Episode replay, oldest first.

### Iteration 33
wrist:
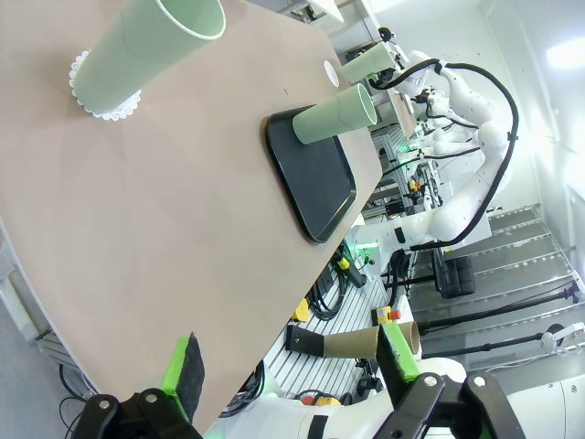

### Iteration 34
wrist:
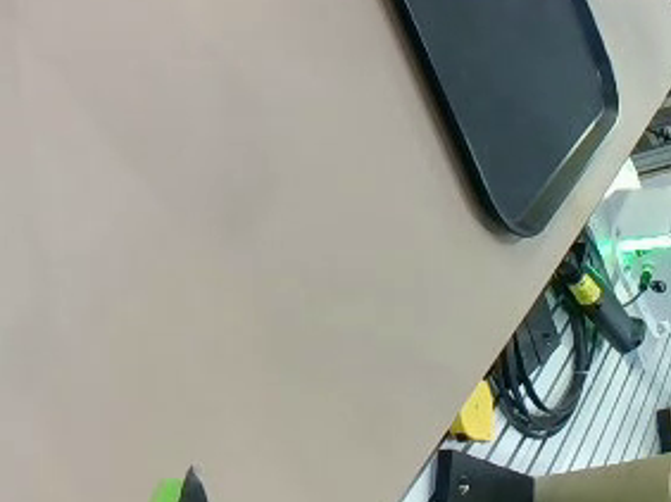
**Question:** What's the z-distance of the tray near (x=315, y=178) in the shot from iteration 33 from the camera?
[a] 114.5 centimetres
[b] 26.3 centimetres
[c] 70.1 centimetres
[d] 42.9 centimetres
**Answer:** c

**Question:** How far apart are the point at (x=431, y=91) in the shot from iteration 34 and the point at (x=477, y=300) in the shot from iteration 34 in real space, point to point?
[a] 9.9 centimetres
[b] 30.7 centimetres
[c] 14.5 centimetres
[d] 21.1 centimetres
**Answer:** c

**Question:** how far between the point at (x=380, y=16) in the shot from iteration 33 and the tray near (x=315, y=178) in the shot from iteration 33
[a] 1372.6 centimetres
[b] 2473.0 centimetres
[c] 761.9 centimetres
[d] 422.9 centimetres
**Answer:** d

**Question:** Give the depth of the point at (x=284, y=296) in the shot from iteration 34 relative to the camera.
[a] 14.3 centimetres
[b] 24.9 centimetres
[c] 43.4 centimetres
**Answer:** c

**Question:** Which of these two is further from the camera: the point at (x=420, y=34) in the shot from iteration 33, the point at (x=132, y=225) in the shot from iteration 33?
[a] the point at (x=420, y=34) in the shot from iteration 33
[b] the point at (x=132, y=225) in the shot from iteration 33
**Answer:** a

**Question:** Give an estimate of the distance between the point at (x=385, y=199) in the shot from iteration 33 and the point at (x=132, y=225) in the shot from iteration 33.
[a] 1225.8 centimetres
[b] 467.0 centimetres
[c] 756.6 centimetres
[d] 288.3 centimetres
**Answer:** d

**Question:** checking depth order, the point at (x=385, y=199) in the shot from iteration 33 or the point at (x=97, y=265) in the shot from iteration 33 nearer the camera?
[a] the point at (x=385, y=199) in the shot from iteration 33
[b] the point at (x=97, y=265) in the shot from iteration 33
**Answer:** b

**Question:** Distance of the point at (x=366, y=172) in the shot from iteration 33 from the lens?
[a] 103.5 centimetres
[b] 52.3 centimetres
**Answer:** a

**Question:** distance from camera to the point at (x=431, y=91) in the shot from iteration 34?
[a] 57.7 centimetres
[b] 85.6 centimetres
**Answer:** a

